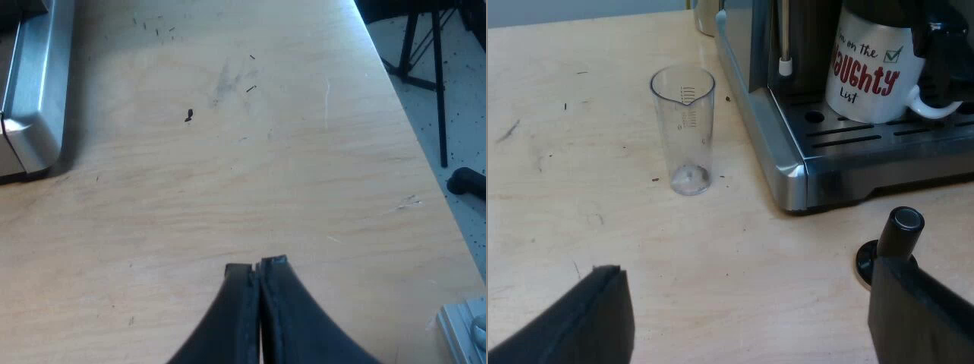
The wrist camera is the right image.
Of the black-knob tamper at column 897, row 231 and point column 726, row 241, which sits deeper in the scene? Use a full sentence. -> Of the black-knob tamper at column 897, row 231 and point column 726, row 241, the camera is farther from point column 726, row 241.
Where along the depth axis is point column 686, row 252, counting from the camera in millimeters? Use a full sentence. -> The scene depth at point column 686, row 252 is 391 mm.
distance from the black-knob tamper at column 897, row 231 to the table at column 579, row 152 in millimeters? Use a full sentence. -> Measured in 3D, the distance from the black-knob tamper at column 897, row 231 to the table at column 579, row 152 is 320 mm.
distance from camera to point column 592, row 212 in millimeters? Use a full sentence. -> The distance between the lens and point column 592, row 212 is 419 mm.
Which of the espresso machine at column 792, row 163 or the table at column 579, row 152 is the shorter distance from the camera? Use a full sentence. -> Between the espresso machine at column 792, row 163 and the table at column 579, row 152, the one closer to the camera is the espresso machine.
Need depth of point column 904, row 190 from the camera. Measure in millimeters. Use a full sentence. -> Point column 904, row 190 has a depth from the camera of 445 mm.
